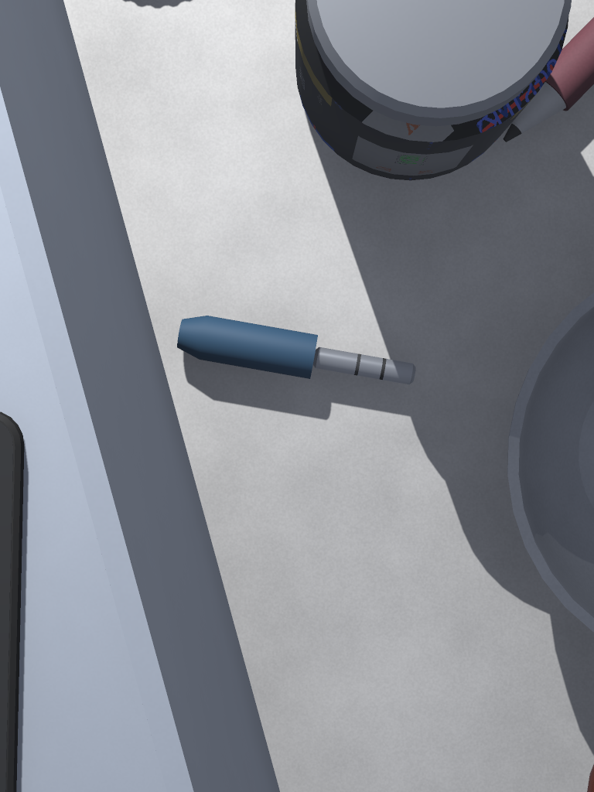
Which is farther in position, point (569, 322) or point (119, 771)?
point (119, 771)

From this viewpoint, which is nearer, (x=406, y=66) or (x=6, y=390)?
(x=406, y=66)

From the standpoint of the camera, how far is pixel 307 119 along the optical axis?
42.8cm

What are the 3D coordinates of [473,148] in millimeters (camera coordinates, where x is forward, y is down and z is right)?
(381, -66, 47)

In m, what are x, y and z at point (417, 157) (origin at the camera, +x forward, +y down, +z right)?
(0.378, -0.063, 0.032)

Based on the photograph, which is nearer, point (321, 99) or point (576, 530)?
point (321, 99)

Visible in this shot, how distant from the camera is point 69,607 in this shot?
42.8 centimetres

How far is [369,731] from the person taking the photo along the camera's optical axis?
432 mm

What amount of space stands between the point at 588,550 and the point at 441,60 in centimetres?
15.9

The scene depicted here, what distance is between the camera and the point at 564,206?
429 millimetres

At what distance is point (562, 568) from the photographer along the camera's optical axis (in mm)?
406

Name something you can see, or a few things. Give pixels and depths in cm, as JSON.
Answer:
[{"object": "plug", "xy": [279, 350], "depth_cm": 41.6}]

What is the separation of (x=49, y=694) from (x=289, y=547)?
0.276 ft

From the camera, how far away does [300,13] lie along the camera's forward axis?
350 mm

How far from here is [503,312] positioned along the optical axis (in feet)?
1.409

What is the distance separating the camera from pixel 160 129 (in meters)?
0.428

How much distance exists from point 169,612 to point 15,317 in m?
0.159

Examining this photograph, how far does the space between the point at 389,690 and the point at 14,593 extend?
4.54 inches
